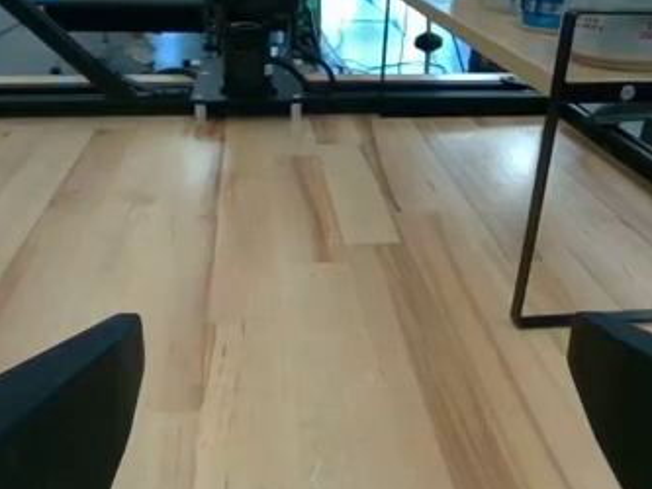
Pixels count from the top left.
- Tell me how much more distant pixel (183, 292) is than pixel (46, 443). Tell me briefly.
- Pixel (183, 292) is farther by 347 mm.
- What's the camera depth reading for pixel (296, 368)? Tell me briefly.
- Depth: 361 mm.
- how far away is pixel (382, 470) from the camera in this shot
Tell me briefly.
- Around 303 mm.
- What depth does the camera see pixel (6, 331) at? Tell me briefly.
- 376 mm from the camera.
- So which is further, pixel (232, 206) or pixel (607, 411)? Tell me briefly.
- Farther: pixel (232, 206)
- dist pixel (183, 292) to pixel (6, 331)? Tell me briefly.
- Best guess: 109 mm.
